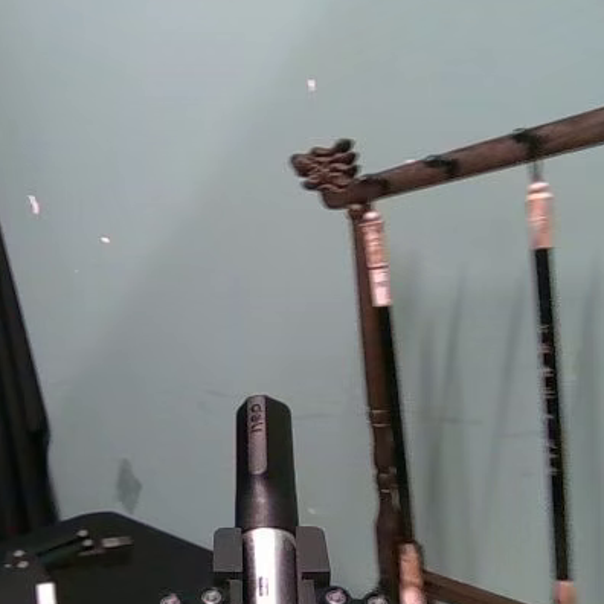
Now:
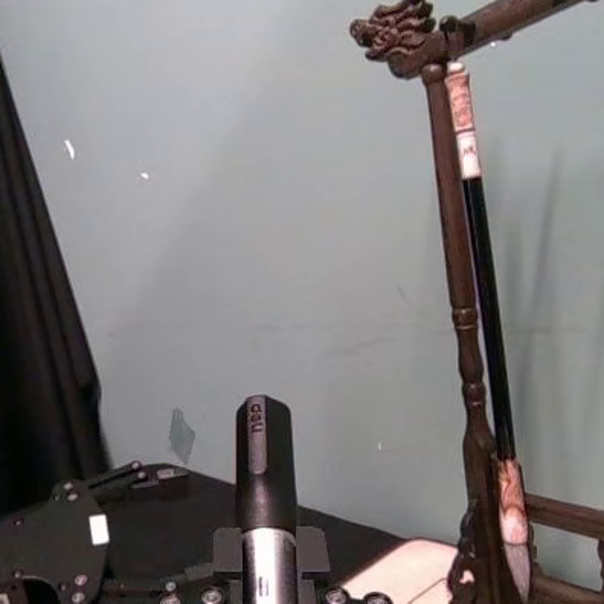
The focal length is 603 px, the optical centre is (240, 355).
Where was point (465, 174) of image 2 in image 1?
[378, 302]
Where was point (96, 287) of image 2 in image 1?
[52, 337]
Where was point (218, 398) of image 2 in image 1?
[164, 453]
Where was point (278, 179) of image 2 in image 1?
[228, 260]
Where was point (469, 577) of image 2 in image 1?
out of view
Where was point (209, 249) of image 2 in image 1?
[162, 315]
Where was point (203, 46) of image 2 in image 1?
[165, 133]
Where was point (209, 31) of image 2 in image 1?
[171, 120]
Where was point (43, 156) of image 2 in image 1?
[6, 207]
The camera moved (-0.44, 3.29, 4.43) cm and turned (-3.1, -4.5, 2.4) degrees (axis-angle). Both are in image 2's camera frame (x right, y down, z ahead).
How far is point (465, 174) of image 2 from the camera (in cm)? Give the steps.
In image 1: (378, 302)
Lens distortion: small
Without the rotation = (378, 302) rotated by (3.1, 4.5, -2.4) degrees = (427, 261)
Disparity in y = 261 - 174 = 87 px
Pixels from centre = 261 - 355 = -94 px
Depth = (focal length × move down - pixels from centre × move ahead) / disparity = (603 × 3.29 - (-94) × 4.43) / 87 = (1983.87 - (-416.42)) / 87 = 2400.29 / 87 = 27.6 cm
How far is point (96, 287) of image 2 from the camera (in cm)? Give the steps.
In image 1: (52, 337)
Lens distortion: small
Without the rotation = (52, 337) rotated by (3.1, 4.5, -2.4) degrees = (101, 312)
Disparity in y = 312 - 287 = 25 px
Pixels from centre = 312 - 355 = -43 px
Depth = (focal length × move down - pixels from centre × move ahead) / disparity = (603 × 3.29 - (-43) × 4.43) / 25 = (1983.87 - (-190.49)) / 25 = 2174.36 / 25 = 87.0 cm
